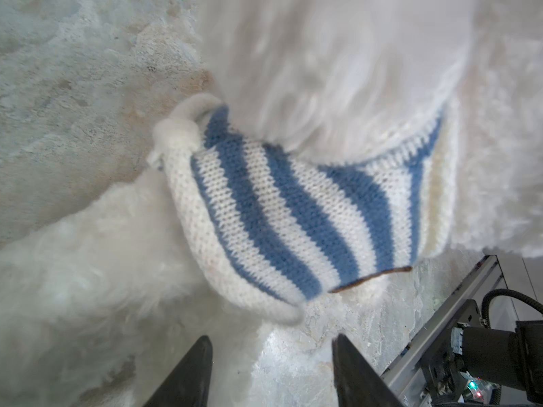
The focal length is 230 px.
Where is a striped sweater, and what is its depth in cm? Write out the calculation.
Position in the image: (293, 228)
Endpoints: (178, 213), (451, 216)
Size in pixels = √((451 - 178)² + (216 - 213)²) = 273 px
True size ≈ 9.2 cm
Distance = focal length × true size / size in pixels = 230 × 9.2 / 273 = 7.8 cm
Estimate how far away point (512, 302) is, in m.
0.522
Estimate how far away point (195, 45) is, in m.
0.211
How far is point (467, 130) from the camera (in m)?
0.070
